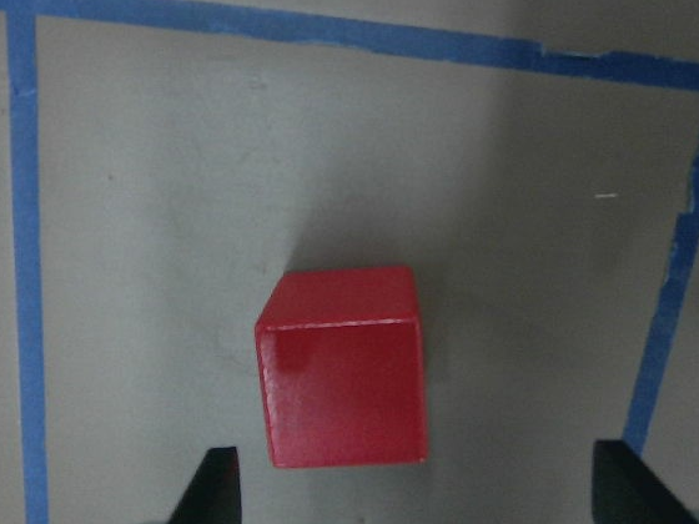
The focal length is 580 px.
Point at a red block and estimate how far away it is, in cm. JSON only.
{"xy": [336, 331], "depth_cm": 16.6}
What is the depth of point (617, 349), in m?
0.22
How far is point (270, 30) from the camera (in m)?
0.19
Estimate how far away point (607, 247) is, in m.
0.21
